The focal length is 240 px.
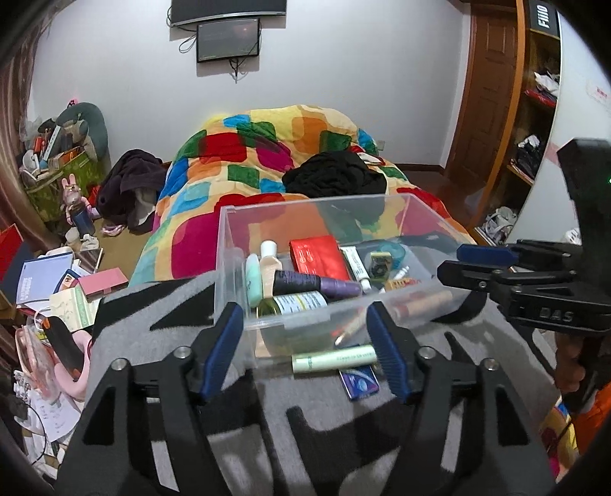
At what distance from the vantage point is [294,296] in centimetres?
18.6

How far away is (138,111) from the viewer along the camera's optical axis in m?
1.103

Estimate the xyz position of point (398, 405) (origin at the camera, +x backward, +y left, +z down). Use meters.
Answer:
(-0.151, -0.077, 0.132)

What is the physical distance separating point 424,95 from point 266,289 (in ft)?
7.361

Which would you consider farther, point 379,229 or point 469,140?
point 469,140

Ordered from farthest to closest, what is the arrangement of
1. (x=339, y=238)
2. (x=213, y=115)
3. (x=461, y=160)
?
(x=461, y=160) > (x=213, y=115) > (x=339, y=238)

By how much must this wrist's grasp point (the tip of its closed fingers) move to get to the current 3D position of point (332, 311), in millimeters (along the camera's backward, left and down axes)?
(-18, -17, 7)

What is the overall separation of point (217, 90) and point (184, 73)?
0.911 feet

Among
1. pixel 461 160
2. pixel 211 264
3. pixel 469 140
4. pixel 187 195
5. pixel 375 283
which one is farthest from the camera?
pixel 461 160

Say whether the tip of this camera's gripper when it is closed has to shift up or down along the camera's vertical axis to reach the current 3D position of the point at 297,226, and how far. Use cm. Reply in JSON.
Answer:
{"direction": "up", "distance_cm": 6.0}

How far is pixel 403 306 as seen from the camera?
17.4cm

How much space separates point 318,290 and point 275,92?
161.7 cm

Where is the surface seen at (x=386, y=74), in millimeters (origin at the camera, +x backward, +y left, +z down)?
(-1422, -645, -1372)

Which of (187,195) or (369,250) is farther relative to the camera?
(187,195)

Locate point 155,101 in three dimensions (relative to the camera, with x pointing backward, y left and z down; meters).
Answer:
(-1.117, 1.012, -0.978)

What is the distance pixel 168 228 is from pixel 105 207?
0.482m

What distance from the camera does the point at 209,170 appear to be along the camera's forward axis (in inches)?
24.86

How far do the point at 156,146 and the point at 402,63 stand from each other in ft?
6.616

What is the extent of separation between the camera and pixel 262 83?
129.7cm

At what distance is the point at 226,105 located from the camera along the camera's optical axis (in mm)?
1333

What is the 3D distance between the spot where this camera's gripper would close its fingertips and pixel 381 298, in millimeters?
58

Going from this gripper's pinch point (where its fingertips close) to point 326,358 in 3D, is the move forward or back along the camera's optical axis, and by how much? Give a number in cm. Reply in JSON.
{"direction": "forward", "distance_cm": 3.9}

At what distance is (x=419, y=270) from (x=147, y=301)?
13.70 inches

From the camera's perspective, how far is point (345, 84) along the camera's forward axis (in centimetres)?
143.6

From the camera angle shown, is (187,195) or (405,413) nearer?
(405,413)

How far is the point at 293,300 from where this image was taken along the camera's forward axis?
0.182 metres

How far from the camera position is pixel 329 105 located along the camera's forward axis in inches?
60.56
